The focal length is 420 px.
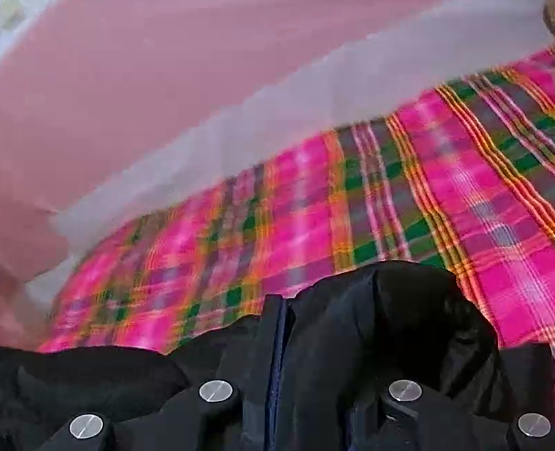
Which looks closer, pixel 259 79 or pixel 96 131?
pixel 259 79

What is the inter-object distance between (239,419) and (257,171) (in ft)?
2.85

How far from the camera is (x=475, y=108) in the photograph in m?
0.67

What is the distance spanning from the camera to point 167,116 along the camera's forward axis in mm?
926

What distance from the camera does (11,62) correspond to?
894 mm

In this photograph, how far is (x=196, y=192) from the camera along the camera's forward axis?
1.02m

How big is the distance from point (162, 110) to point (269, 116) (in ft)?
0.82

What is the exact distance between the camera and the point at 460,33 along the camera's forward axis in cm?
72.6

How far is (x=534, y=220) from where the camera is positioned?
0.42 metres

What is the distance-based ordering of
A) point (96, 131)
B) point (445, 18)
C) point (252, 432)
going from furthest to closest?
point (96, 131) → point (445, 18) → point (252, 432)

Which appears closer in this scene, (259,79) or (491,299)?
(491,299)

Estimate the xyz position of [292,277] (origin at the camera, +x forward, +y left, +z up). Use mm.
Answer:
(590, -20, -73)

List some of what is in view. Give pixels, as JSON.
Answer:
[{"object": "black garment", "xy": [34, 395]}]

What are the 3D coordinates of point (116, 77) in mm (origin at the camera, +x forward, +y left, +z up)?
(888, 378, 338)

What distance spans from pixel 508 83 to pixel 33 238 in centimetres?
137.8

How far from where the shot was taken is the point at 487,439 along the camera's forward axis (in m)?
0.06

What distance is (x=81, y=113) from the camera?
952 mm

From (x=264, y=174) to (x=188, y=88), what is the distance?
0.26 meters
